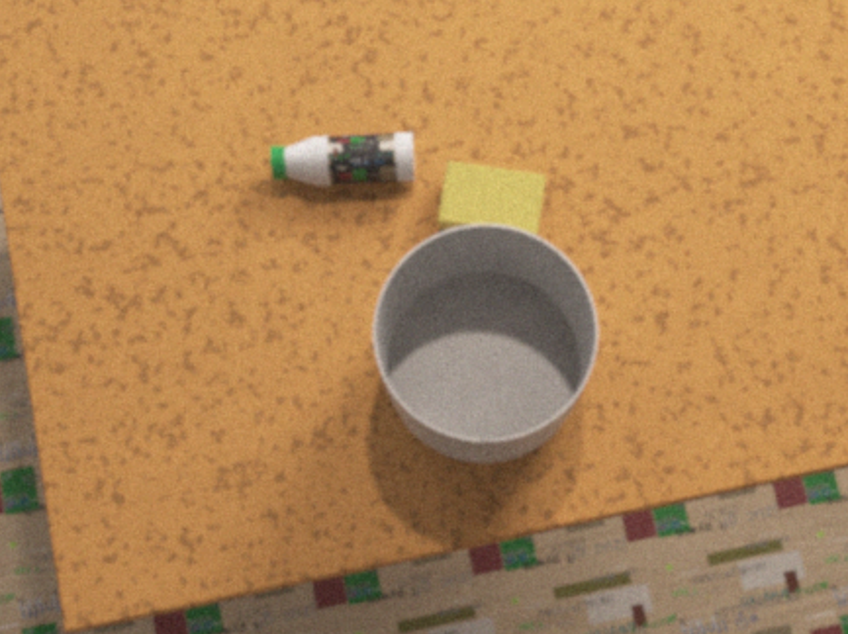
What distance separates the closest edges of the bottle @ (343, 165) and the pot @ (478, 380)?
About 9.1cm
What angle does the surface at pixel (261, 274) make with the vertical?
About 90°
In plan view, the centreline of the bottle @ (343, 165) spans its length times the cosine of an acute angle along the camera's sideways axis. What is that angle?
About 3°
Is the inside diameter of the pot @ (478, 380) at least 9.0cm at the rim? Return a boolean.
True
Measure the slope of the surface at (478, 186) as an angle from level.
About 0°
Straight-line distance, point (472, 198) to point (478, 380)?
About 16.3cm
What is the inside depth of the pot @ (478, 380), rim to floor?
About 11.9cm
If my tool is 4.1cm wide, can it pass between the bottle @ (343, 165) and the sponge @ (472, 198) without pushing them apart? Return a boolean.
False
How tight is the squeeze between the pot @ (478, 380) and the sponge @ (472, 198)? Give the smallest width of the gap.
About 2.9cm
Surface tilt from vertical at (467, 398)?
About 90°
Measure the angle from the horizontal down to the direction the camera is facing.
About 75°
